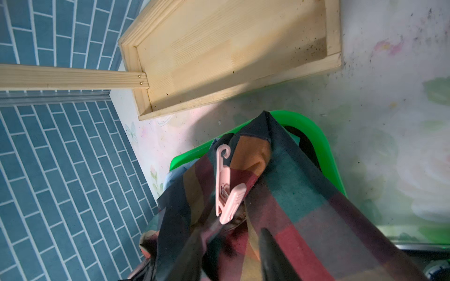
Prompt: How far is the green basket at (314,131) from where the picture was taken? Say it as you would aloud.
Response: Twenty centimetres.

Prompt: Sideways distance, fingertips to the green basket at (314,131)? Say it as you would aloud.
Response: Eleven centimetres to the right.

